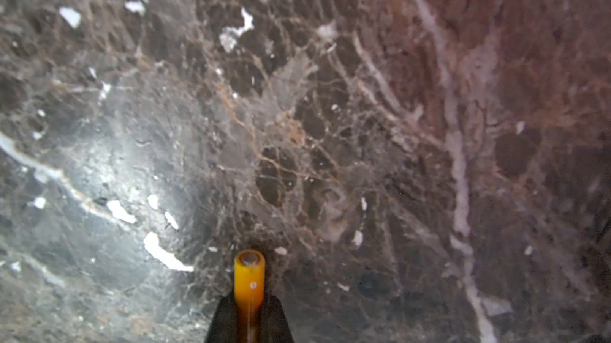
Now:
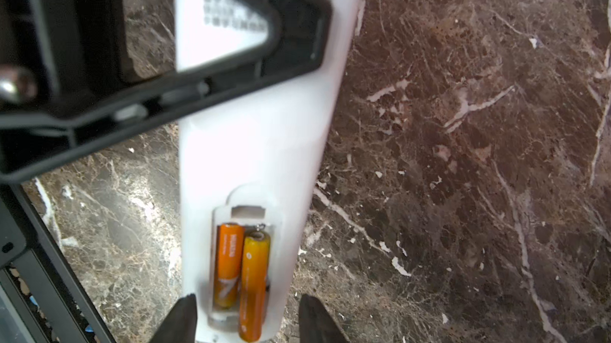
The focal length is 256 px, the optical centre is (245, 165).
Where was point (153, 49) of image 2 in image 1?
out of view
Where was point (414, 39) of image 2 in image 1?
out of view
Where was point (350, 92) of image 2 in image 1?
out of view
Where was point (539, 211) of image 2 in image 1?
[515, 95]
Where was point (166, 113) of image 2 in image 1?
moved
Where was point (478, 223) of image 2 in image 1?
[353, 137]
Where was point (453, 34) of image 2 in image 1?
out of view
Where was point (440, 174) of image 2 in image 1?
[249, 5]
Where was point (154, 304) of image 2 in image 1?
out of view
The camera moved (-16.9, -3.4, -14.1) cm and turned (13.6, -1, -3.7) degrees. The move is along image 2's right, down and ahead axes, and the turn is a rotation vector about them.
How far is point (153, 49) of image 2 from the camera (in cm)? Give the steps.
Same point in image 1: out of view, so can't triangulate
Depth by eye: about 23.0 cm
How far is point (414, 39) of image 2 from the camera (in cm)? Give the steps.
Same point in image 1: out of view, so can't triangulate
Depth by eye: about 22.8 cm
